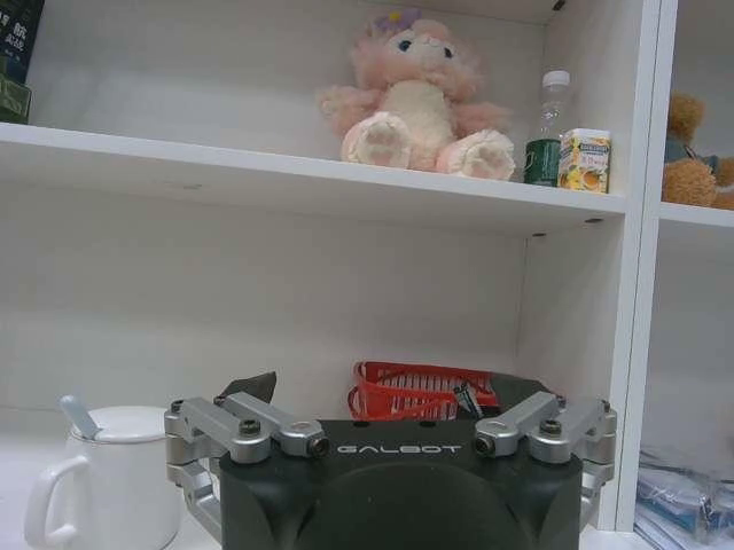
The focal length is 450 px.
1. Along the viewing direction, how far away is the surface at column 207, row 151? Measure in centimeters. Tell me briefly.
About 43.1 cm from the camera.
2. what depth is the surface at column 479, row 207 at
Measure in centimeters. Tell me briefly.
Roughly 51.1 cm.
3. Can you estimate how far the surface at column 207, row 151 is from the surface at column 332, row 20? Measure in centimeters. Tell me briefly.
About 38.6 cm apart.
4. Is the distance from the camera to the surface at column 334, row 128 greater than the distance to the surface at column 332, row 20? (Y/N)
N
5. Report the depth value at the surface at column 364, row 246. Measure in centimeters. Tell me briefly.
Somewhere near 68.0 cm.
